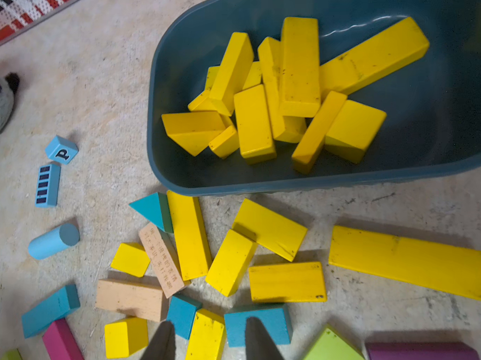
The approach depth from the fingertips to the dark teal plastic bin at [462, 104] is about 120 mm.
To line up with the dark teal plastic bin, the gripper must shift right.
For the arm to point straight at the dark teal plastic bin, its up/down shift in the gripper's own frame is 72 mm up.
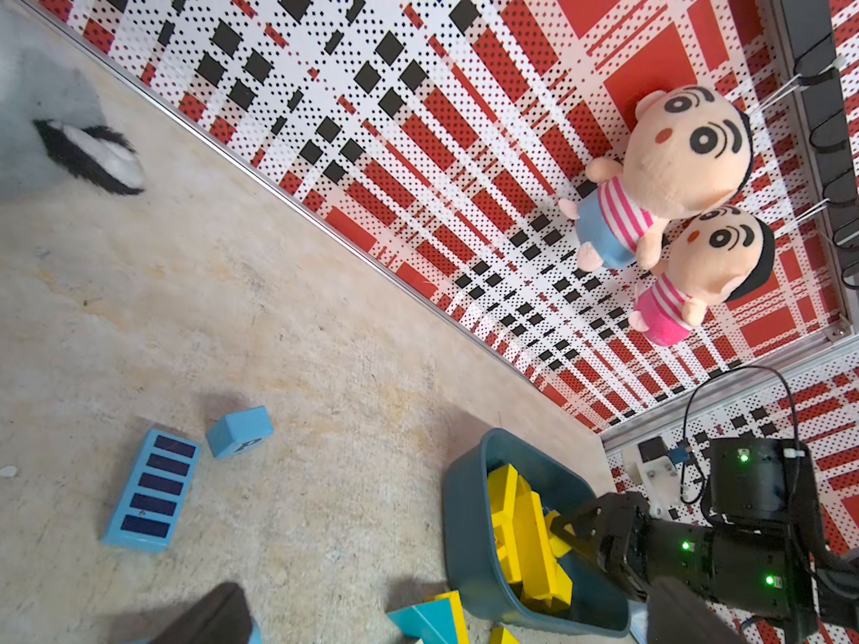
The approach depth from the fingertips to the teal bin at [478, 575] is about 170 mm.
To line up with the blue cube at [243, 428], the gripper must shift left.
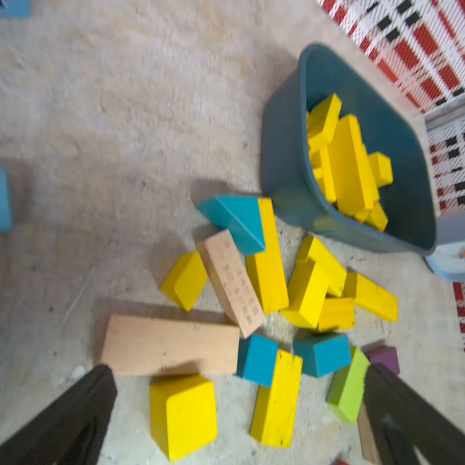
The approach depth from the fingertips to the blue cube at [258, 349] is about 75 mm.
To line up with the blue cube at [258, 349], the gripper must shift right.
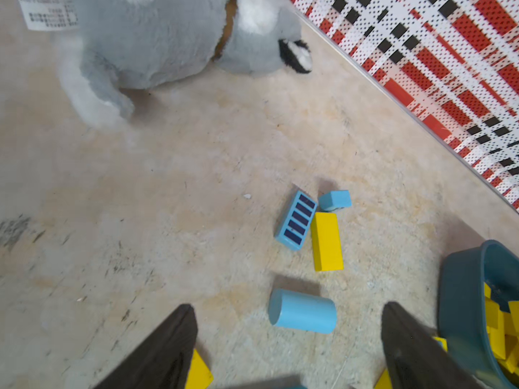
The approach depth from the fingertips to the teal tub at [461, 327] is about 123 mm.
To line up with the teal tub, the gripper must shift right.
